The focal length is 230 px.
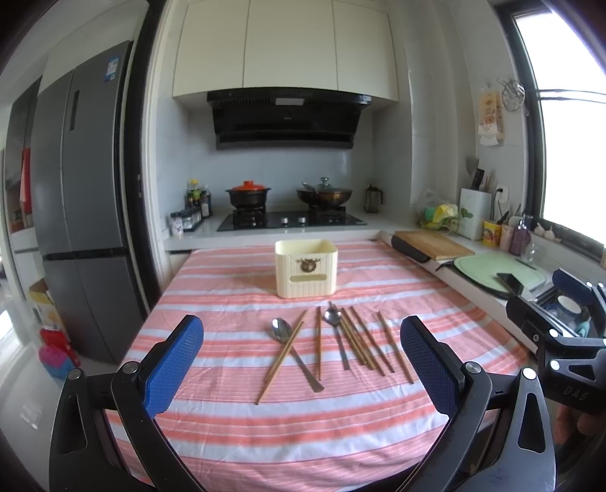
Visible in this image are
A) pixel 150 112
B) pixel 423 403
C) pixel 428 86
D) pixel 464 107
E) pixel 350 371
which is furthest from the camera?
pixel 428 86

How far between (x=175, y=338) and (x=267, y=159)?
4.973 ft

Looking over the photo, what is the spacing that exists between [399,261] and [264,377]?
2.258ft

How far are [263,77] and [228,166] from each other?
2.109ft

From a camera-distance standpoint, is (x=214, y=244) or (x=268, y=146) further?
(x=268, y=146)

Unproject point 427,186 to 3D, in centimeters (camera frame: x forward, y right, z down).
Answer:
(115.2, 71.7, -36.3)

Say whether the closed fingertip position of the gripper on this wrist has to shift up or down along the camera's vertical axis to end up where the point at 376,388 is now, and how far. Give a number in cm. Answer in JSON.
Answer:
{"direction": "down", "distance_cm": 19.5}

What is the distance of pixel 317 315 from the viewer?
0.543m

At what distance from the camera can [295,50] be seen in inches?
35.77

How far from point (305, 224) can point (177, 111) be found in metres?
0.976

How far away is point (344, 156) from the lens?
59.79 inches

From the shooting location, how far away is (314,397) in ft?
1.039

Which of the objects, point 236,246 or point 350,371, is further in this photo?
point 236,246

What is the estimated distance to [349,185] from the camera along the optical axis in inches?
62.41

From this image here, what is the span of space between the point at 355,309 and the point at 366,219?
2.815ft

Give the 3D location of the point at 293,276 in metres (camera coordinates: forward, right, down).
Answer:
(0.600, -0.019, 0.067)

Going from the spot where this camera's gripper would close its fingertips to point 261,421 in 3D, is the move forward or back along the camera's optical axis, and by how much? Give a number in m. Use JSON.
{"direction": "forward", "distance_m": 0.140}

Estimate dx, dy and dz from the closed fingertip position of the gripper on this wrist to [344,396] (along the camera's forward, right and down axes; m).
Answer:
(0.185, 0.070, 0.197)

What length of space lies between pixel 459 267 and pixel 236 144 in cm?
133.2

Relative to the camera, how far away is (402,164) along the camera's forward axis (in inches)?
46.90

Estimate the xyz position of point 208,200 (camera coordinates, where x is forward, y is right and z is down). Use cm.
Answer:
(138.5, -58.8, -31.9)

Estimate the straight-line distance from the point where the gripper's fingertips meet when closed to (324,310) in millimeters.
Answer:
450

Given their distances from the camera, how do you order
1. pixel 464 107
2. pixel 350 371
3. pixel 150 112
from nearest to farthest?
pixel 350 371 < pixel 150 112 < pixel 464 107

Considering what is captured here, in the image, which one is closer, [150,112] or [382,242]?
[150,112]

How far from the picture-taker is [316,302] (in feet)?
1.952

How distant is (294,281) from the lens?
60.5 cm

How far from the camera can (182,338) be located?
87mm
